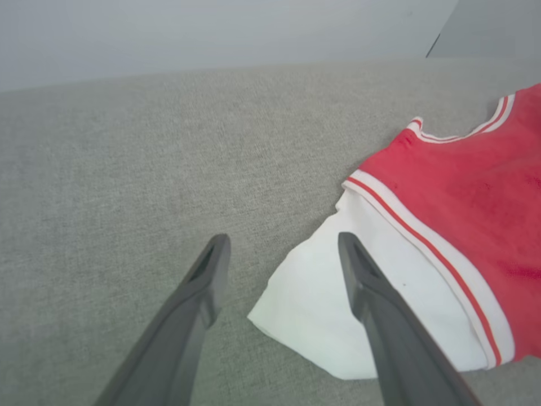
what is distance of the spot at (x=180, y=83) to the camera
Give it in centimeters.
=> About 27.2 centimeters.
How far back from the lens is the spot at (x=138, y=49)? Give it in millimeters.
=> About 417 millimeters.
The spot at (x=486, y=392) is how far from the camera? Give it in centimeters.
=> About 15.9 centimeters.
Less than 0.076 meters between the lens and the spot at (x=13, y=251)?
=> No.
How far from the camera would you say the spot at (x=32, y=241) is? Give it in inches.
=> About 7.0 inches.
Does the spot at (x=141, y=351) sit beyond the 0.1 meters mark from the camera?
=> No.
